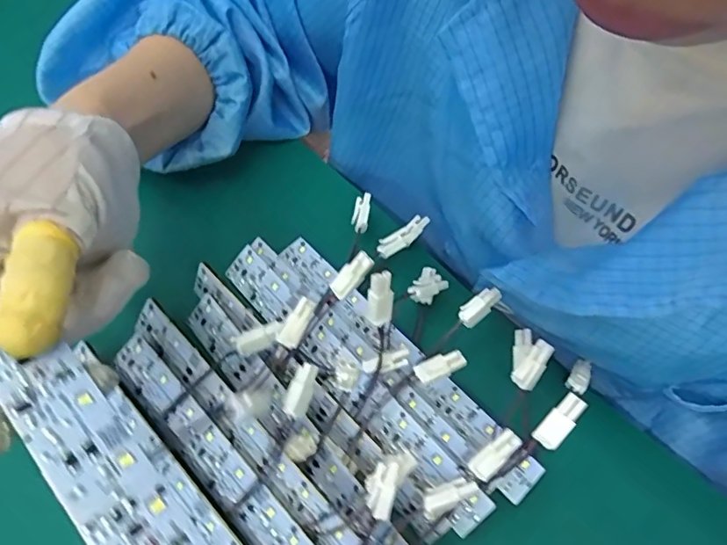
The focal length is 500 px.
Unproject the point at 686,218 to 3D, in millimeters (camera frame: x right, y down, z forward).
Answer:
(107, -18, 165)

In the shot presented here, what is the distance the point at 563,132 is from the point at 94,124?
202mm

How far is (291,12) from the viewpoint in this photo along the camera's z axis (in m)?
0.32

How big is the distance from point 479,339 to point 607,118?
0.453ft

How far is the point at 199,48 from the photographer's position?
0.32 meters

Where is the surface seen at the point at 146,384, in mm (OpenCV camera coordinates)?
(-116, 60, 266)

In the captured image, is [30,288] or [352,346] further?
[352,346]

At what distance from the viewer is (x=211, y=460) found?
0.25m

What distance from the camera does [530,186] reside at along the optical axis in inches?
9.51

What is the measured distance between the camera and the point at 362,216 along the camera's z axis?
0.32 metres

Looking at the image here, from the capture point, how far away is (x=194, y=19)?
31.2 centimetres

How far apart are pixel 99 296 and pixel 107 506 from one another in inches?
3.27

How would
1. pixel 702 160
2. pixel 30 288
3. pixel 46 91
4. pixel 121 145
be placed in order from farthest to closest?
pixel 46 91, pixel 121 145, pixel 702 160, pixel 30 288

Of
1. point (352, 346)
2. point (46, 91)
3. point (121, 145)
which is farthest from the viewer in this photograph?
point (46, 91)

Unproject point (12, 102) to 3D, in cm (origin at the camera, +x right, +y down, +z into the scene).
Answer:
(-42.1, -20.4, 60.0)

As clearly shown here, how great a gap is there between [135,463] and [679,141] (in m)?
0.22

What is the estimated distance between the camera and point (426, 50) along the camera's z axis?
0.28 meters

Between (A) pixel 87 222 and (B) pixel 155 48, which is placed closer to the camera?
(A) pixel 87 222

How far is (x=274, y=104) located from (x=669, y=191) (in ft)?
0.85

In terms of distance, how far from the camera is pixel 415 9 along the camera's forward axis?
0.890 feet

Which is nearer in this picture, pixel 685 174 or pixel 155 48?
pixel 685 174

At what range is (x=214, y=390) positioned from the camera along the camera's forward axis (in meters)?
0.26

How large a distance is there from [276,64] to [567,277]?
250 millimetres
